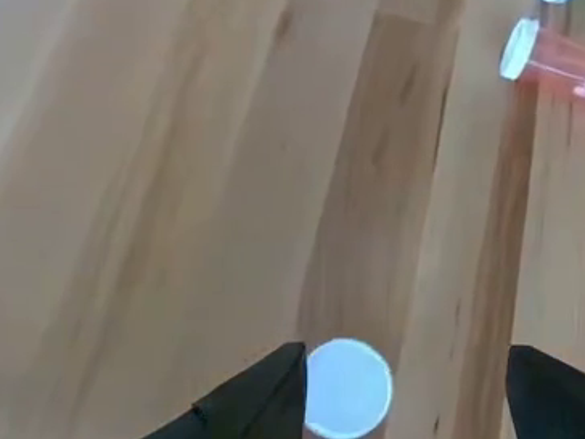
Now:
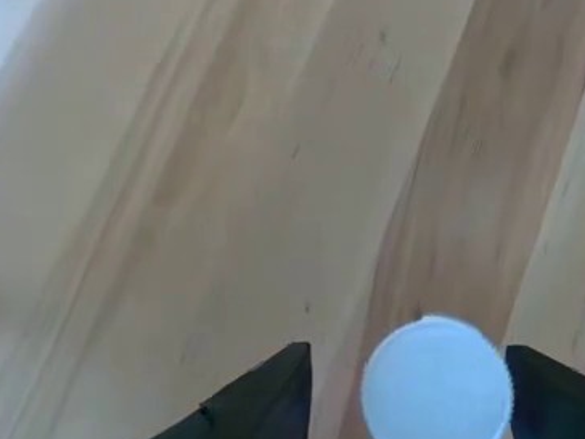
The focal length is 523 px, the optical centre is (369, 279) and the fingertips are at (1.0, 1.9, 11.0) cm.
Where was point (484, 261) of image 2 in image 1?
[379, 295]
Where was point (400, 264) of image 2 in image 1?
[316, 303]
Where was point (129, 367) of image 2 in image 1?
[112, 422]
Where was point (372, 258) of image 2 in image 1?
[294, 300]
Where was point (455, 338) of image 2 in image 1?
[354, 355]
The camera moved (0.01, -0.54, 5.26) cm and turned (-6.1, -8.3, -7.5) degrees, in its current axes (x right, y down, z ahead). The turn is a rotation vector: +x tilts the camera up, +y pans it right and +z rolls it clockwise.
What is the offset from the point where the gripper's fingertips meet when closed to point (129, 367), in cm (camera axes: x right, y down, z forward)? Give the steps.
Same point in image 1: (112, 422)
Lens distortion: small
Corrected for the turn = (112, 422) rotated by (6.1, 8.3, 7.5) degrees = (193, 330)
Parallax in x = 193 - 129 = 64 px
Pixels from centre = 193 - 369 = -176 px
Depth = (focal length · move right - pixels from centre · move ahead) / parallax = (523 · 0.01 - (-176) · 5.26) / 64 = (5.23 - (-925.76)) / 64 = 930.99 / 64 = 14.5 cm
Right of the camera = (x - centre x) · depth / focal length = (129 - 369) · 14.5 / 523 = -6.7 cm
Down from the camera = (y - centre y) · depth / focal length = (367 - 279) · 14.5 / 523 = 2.4 cm
From the fingertips = (right, down, depth) - fingertips = (-6.7, 2.4, 14.5) - (1.0, 1.9, 11.0) = (-7.7, 0.5, 3.5) cm
Would the fingertips close on that exact spot? no
